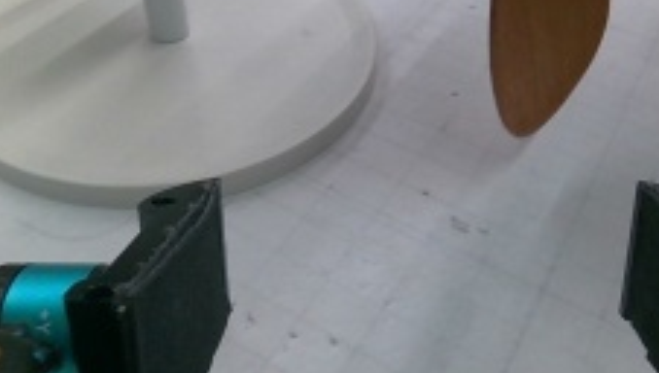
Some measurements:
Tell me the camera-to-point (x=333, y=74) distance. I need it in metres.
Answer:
0.30 m
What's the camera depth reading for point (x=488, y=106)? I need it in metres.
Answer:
0.31 m
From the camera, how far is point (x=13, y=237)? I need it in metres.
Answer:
0.25 m
